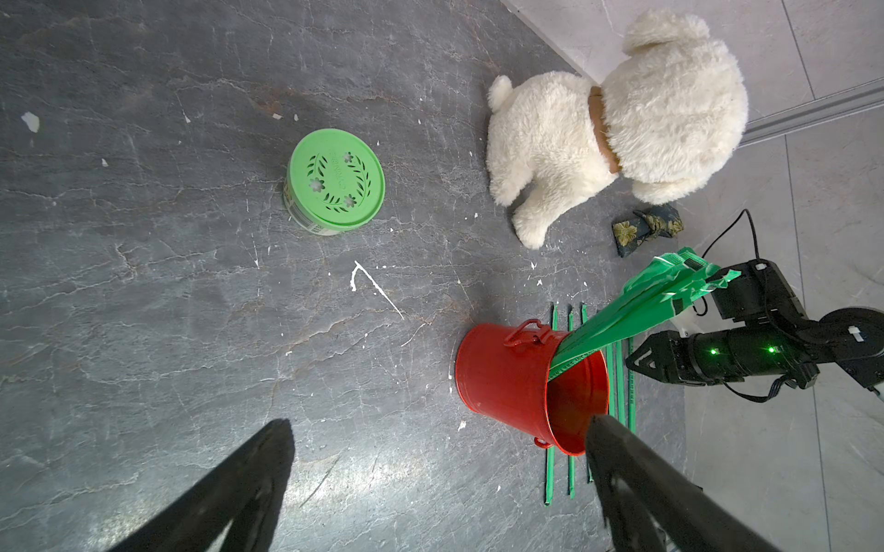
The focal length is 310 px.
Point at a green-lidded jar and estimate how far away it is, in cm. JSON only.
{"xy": [333, 192], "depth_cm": 21.7}
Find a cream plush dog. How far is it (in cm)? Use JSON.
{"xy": [661, 129], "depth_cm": 26.6}
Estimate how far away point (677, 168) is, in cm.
27.9
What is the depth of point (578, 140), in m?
0.308
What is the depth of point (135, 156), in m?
0.197
